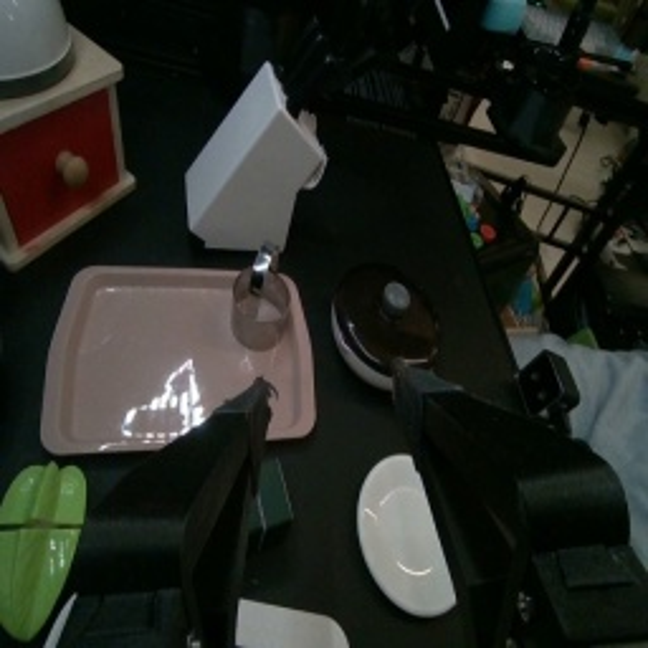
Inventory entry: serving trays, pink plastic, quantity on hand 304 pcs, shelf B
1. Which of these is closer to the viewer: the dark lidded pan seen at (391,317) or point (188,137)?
dark lidded pan seen at (391,317)
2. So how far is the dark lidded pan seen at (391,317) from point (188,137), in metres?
0.373
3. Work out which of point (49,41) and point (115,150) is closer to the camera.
point (49,41)
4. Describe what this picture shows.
A dark gripper reaches over a black table holding a pink tray with a clear cup on it, a dark-lidded pot, a white slanted block, a white dish, a green leaf-shaped object and a wooden box with a red drawer.
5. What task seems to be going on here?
Robot handling kitchen items on a table
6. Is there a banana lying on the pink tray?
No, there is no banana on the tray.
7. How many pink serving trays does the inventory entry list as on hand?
304 pcs
